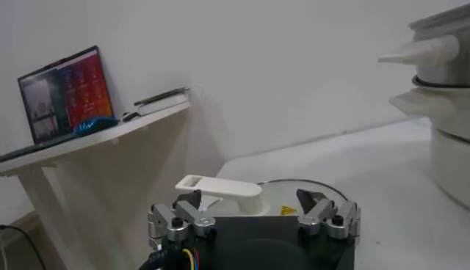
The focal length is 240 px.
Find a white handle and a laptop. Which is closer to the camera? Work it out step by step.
White handle: at (242, 191), depth ≈ 35.8 cm
Laptop: at (64, 89), depth ≈ 80.2 cm
Depths: 35.8 < 80.2
Closer to the camera: white handle
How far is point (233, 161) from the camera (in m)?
0.723
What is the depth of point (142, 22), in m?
0.703
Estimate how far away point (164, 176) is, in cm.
82.2
